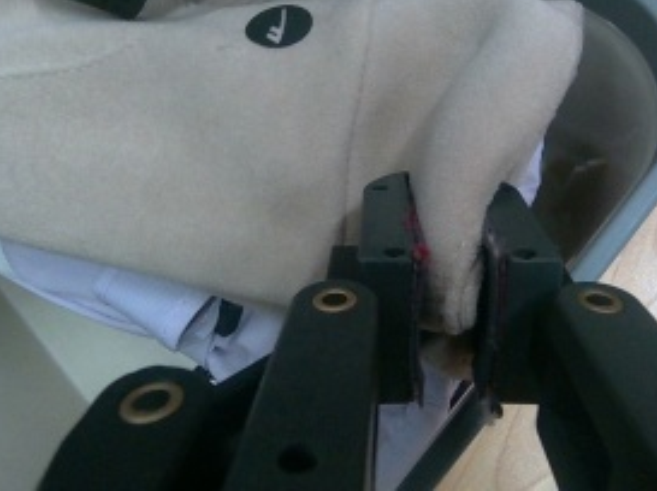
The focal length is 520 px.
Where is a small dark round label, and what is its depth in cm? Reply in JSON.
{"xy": [280, 27], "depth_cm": 11.3}
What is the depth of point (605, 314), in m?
0.07
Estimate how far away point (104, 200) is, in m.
0.10
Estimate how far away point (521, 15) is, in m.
0.10
